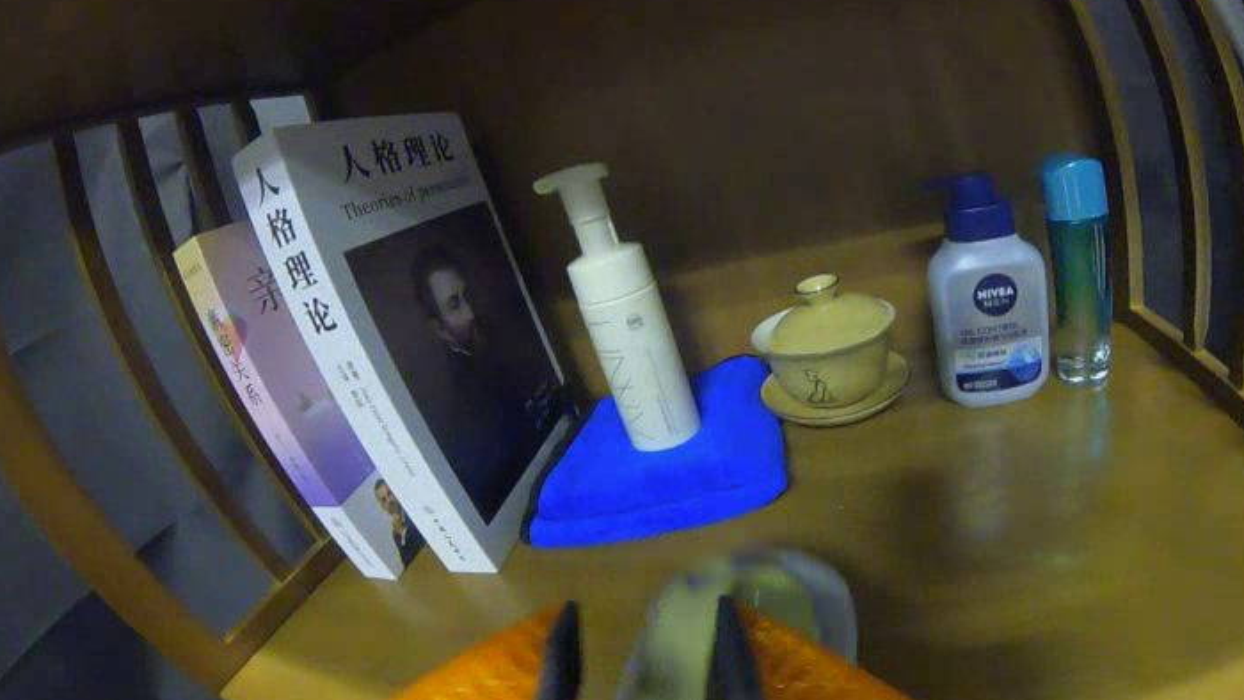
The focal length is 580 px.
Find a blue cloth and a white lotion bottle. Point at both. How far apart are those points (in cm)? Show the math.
Blue cloth: pixel (624, 493), depth ≈ 27.8 cm
White lotion bottle: pixel (988, 270), depth ≈ 24.2 cm
Gap in the image plane ≈ 21.2 cm
Depth gap = 27.8 − 24.2 = 3.6 cm
Distance = √(gap in the image plane² + depth gap²) = √(21.2² + 3.6²) = 21.5 cm
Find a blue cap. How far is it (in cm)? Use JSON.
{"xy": [1067, 173], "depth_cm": 21.0}
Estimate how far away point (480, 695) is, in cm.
9.2
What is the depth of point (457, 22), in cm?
31.4
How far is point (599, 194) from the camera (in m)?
0.283
